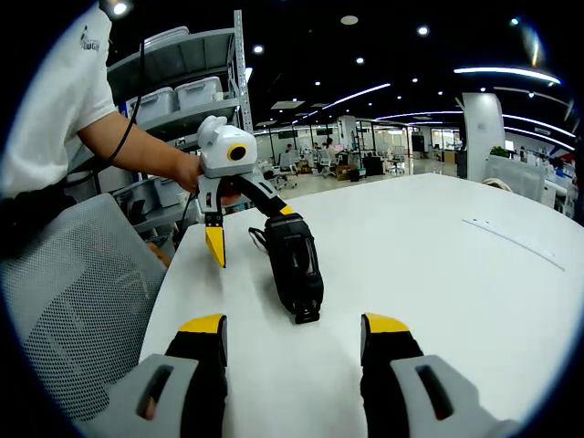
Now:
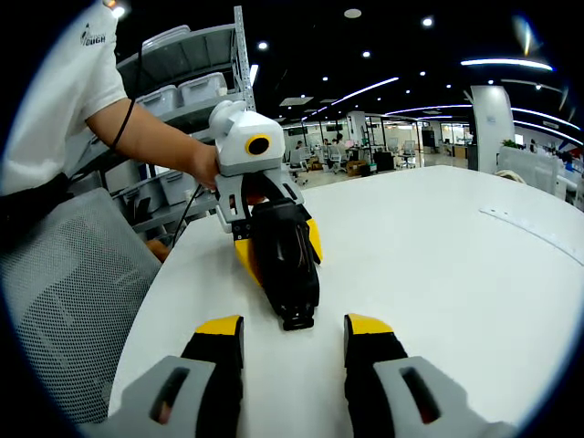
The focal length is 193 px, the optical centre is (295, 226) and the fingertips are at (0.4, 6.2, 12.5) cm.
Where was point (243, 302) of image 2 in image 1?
[253, 300]
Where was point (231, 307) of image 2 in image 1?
[240, 305]
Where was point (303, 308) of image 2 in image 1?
[310, 305]
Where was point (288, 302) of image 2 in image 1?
[296, 300]
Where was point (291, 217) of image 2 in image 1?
[301, 231]
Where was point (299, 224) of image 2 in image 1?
[308, 237]
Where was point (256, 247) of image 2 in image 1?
[272, 255]
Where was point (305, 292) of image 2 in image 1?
[313, 291]
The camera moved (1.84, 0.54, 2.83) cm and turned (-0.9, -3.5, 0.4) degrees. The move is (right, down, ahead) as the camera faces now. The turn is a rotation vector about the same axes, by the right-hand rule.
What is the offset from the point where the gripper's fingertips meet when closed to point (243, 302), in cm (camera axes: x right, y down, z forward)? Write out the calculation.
Match in image 1: (253, 300)
Lens distortion: too large to triangulate
Estimated depth ~ 17.6 cm
Right of the camera ~ -5.1 cm
Down from the camera ~ 7.6 cm
Offset = (right, down, depth) - fingertips = (-5.1, 7.6, 17.6) - (0.4, 6.2, 12.5) = (-5.5, 1.4, 5.1) cm
Between the fingers? no
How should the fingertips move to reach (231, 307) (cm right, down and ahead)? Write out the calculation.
Match in image 1: (240, 305)
Lens distortion: too large to triangulate
Estimated depth ~ 17.0 cm
Right of the camera ~ -6.3 cm
Down from the camera ~ 8.0 cm
Offset = (right, down, depth) - fingertips = (-6.3, 8.0, 17.0) - (0.4, 6.2, 12.5) = (-6.7, 1.8, 4.5) cm
Between the fingers? no
